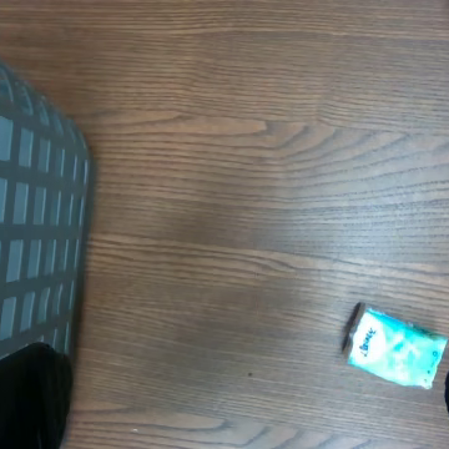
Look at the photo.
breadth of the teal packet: 49 mm
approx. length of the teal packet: 76 mm
